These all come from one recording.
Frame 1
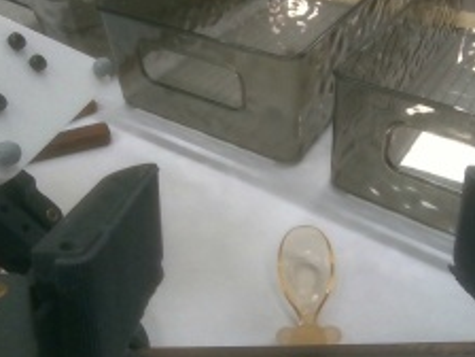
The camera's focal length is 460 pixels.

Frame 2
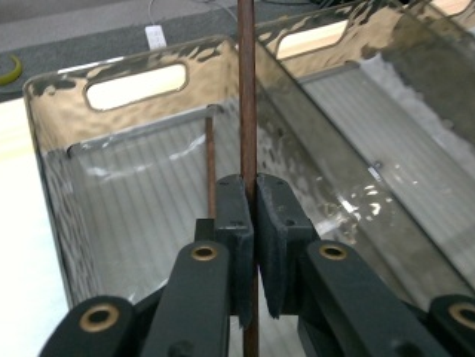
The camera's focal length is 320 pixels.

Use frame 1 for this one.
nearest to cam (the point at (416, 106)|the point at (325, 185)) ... point at (416, 106)
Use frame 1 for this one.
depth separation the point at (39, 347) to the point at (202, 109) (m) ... 0.24
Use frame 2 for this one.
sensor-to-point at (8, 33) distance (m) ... 1.32
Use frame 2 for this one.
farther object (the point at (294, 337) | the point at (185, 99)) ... point at (185, 99)
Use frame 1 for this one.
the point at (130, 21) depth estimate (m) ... 0.29
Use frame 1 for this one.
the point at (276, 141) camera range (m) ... 0.28
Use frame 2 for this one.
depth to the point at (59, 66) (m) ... 1.24
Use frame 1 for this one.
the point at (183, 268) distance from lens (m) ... 0.24
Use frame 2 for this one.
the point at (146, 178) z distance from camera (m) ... 0.26
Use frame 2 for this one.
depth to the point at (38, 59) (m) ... 1.25
